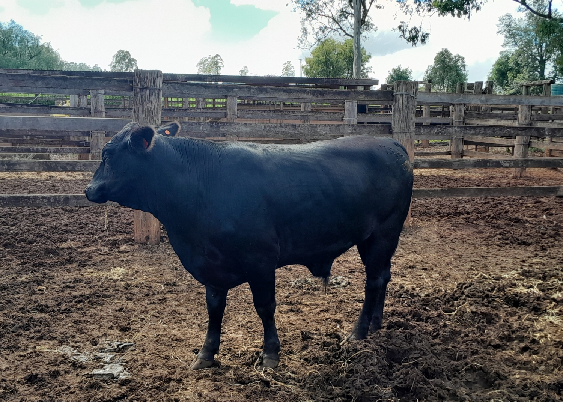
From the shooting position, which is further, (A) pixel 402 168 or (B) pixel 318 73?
(B) pixel 318 73

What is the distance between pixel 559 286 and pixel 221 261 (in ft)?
11.4

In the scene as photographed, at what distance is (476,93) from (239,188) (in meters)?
14.8

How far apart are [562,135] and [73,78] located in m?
8.10

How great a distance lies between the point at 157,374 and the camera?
292cm

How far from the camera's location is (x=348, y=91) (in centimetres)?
656

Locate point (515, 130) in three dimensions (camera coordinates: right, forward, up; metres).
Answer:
(3.90, 7.21, 1.17)

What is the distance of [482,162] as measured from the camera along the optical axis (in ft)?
22.5

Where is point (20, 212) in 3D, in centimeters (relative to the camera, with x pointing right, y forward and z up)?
(-421, 697, -18)

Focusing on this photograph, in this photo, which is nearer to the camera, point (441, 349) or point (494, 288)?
point (441, 349)

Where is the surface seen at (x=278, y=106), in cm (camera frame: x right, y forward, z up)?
(-13, 1758, 383)

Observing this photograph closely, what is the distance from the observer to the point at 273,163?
3148 millimetres

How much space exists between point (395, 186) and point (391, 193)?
0.08m

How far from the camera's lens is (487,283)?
4441 mm

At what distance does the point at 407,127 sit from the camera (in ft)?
20.8

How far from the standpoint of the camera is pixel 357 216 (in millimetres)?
3303

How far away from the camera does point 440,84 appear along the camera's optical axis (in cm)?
4441

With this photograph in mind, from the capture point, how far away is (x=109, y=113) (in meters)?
11.7

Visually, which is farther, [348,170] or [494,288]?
[494,288]

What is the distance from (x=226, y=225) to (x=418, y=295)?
7.60ft

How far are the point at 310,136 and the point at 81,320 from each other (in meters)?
4.04

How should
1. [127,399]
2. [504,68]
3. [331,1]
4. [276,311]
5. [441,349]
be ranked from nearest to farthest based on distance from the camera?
[127,399], [441,349], [276,311], [331,1], [504,68]

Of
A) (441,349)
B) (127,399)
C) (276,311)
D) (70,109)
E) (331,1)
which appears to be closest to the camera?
(127,399)
